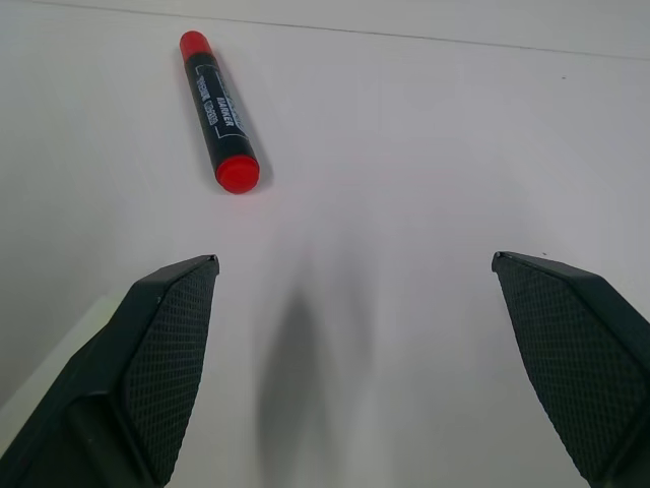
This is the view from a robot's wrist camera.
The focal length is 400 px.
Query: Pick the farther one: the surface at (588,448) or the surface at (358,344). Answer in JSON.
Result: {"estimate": "surface at (358,344)"}
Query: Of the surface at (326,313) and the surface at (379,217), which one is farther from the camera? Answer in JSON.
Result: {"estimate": "surface at (379,217)"}
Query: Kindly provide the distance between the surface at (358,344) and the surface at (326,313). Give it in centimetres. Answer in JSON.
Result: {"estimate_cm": 1.6}
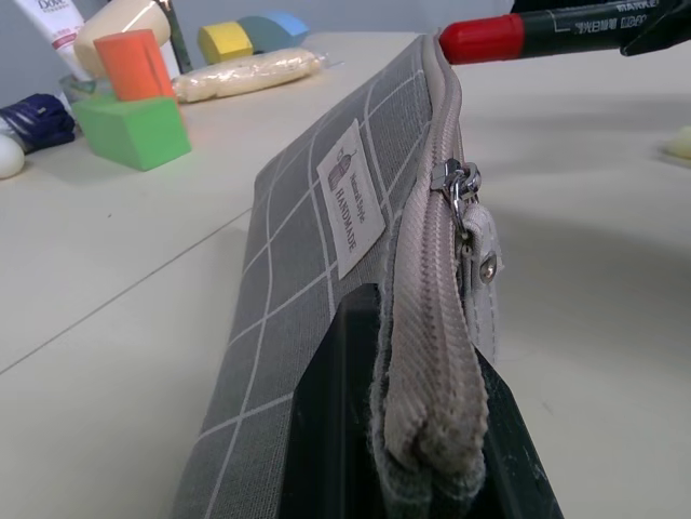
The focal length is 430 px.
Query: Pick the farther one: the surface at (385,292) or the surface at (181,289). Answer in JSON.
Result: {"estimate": "surface at (181,289)"}
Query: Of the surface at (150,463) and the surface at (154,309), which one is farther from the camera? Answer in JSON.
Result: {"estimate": "surface at (154,309)"}
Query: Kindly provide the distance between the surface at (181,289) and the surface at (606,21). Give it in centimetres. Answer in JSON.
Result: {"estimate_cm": 23.6}
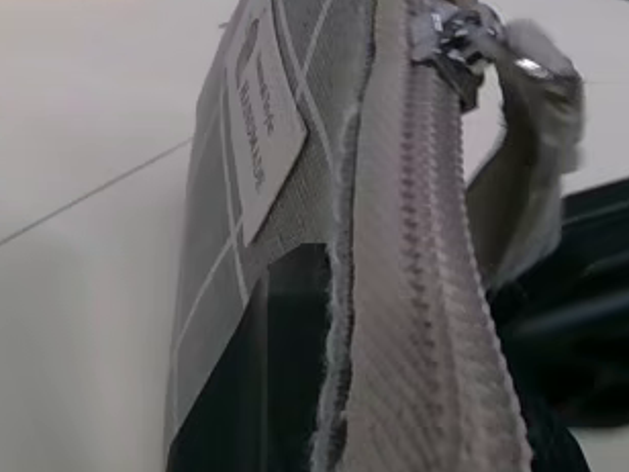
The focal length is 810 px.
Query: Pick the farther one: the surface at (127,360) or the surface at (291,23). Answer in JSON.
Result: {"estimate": "surface at (127,360)"}
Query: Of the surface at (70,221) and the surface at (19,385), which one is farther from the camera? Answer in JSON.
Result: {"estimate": "surface at (70,221)"}
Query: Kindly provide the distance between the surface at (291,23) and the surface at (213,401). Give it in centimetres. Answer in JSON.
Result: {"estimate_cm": 6.7}
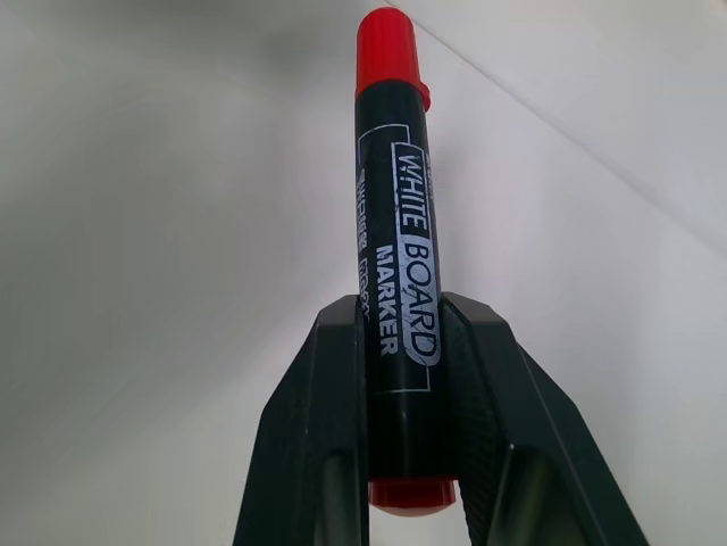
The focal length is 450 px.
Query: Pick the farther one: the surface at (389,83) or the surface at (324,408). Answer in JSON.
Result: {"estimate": "surface at (389,83)"}
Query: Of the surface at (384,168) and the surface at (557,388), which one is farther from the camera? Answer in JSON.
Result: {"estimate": "surface at (384,168)"}
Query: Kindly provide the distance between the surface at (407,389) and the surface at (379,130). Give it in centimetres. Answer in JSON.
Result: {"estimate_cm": 5.8}
